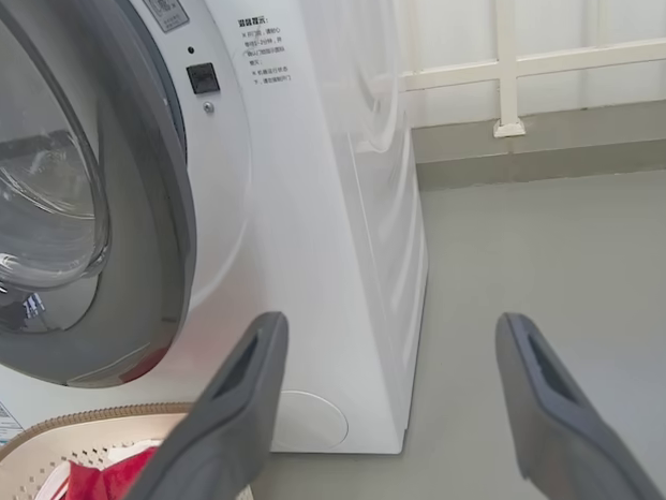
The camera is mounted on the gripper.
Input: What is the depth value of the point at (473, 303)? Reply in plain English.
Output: 0.784 m or so.
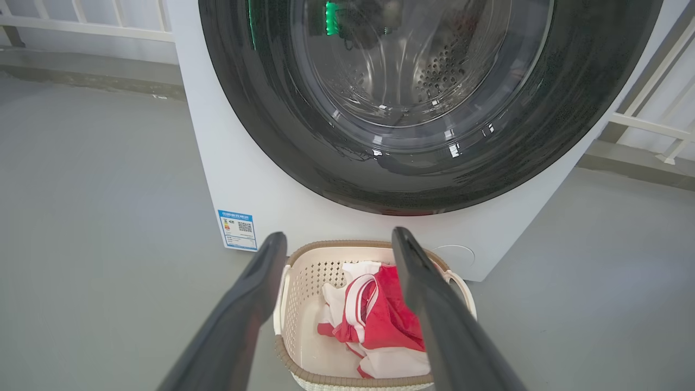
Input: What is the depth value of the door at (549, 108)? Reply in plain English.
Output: 0.301 m or so.
